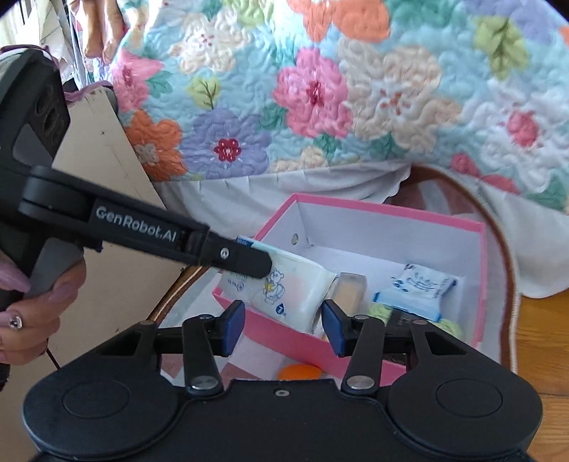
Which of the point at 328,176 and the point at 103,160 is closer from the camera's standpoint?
the point at 103,160

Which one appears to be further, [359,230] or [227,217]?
[227,217]

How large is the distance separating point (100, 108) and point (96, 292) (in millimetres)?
301

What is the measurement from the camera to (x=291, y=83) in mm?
378

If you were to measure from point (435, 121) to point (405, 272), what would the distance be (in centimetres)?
20.2

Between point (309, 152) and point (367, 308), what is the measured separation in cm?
28.0

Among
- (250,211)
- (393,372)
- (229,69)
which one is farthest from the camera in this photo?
(250,211)

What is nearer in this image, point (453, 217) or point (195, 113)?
point (453, 217)

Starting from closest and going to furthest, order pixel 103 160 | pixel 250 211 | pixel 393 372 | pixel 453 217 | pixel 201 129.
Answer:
pixel 393 372
pixel 453 217
pixel 103 160
pixel 201 129
pixel 250 211

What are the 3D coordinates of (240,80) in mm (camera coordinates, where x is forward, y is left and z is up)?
(385, 70, 283)

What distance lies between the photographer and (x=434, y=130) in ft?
0.867

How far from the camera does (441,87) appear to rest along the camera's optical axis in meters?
0.212

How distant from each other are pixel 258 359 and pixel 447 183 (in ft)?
1.224

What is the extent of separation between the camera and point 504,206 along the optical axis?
25.4 centimetres

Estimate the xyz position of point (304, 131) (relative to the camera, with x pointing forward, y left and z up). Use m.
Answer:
(0.421, -0.038, 0.196)

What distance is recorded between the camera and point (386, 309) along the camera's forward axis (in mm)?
274

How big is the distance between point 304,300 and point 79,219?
0.115 m

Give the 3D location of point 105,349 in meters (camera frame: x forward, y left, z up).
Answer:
(0.065, 0.055, -0.032)

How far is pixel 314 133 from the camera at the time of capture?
1.360 ft

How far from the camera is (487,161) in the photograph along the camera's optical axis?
9.34 inches

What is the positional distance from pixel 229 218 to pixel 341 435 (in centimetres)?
49.9

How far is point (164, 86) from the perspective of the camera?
366mm

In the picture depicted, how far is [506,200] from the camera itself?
0.247 metres
